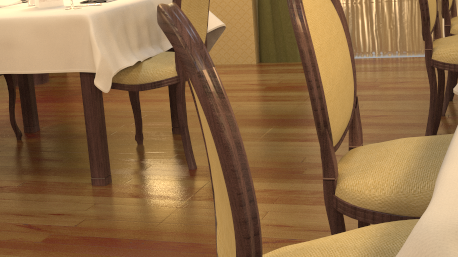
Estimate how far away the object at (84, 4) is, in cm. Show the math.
Opposite edges: (71, 5), (100, 3)
Real size ≈ 13.4 cm
Size in the image = √((100 - 71)² + (5 - 3)²) = 29 px
Focal length ≈ 890 px
Distance from the camera = focal length × real size / size in the image = 890 × 13.4 / 29 = 411.2 cm
